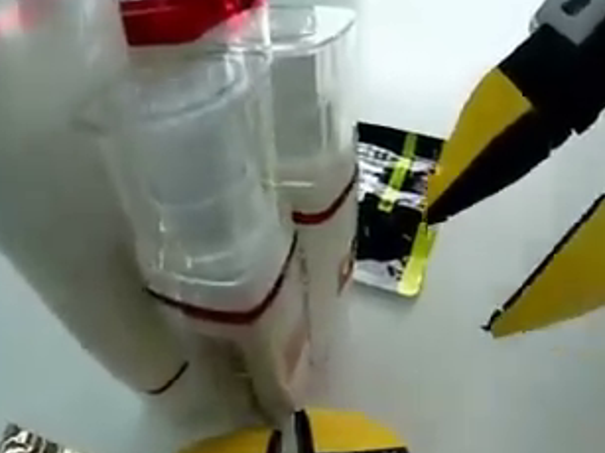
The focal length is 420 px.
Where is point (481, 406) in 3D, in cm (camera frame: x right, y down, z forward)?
(6.8, 6.7, 13.5)

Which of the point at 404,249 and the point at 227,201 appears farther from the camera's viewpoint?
the point at 404,249

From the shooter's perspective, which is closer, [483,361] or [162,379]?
[162,379]

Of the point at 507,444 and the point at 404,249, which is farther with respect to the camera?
the point at 404,249

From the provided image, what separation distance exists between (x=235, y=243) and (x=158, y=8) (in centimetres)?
5.7

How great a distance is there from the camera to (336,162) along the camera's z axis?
91 mm

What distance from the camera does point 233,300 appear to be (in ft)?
0.240

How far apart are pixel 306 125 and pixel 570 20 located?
0.086 meters

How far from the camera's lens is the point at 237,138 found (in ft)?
0.213

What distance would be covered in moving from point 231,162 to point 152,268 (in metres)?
0.027

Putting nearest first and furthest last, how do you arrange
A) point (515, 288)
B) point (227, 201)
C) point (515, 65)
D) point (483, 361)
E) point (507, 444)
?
1. point (227, 201)
2. point (515, 65)
3. point (507, 444)
4. point (483, 361)
5. point (515, 288)

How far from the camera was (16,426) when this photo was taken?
12.9 cm

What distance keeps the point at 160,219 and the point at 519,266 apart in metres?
0.172

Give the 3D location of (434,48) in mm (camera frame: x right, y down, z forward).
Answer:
(136, -179, 379)

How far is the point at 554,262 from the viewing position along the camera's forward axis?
8.2 centimetres

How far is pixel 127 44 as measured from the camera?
0.257 feet

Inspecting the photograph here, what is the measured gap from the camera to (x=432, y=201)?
11.6 centimetres

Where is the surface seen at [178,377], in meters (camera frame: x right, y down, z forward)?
(-0.037, 0.046, 0.117)

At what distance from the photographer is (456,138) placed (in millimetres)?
112

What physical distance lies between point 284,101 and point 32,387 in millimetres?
162

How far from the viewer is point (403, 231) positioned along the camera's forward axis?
0.199 m

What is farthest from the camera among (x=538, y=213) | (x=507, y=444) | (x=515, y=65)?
(x=538, y=213)

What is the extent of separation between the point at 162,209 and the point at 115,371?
0.065 metres
